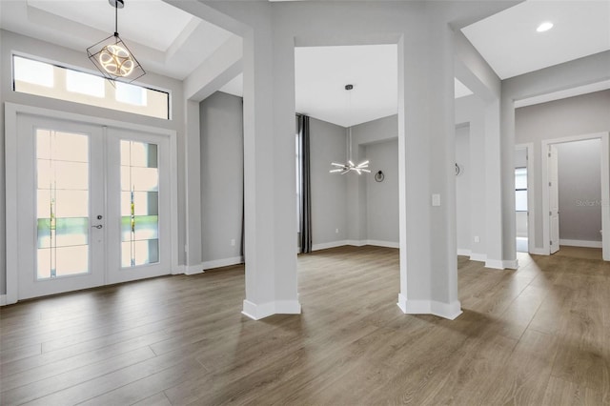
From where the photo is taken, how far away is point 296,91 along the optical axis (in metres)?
5.25

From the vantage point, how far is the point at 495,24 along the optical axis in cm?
334

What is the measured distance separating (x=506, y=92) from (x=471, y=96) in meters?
0.70

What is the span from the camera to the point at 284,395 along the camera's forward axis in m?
1.64

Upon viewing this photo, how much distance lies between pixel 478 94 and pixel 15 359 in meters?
6.27

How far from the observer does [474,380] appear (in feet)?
5.75

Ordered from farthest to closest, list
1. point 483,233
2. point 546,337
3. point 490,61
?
point 483,233
point 490,61
point 546,337

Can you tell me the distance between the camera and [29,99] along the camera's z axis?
3.40 metres

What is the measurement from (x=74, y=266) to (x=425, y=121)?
4.72 m

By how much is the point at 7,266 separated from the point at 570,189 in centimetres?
1094

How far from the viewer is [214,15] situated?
2.66 meters

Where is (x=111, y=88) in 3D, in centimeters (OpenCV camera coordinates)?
(-284, -169, 411)

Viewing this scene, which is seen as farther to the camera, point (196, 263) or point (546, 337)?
point (196, 263)

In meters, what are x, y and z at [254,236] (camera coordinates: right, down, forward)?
(-0.50, 0.34, 2.79)

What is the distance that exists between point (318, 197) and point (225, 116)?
3.00 m

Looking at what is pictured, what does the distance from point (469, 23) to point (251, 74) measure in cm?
231

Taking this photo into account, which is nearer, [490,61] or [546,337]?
[546,337]

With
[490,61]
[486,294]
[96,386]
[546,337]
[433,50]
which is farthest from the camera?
[490,61]

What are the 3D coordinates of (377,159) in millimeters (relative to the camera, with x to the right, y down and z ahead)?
(1988, -1183, 7633)

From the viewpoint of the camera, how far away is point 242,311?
2934 millimetres

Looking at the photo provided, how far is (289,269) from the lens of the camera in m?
2.90

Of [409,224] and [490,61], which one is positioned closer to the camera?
[409,224]

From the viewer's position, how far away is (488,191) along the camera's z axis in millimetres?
4852
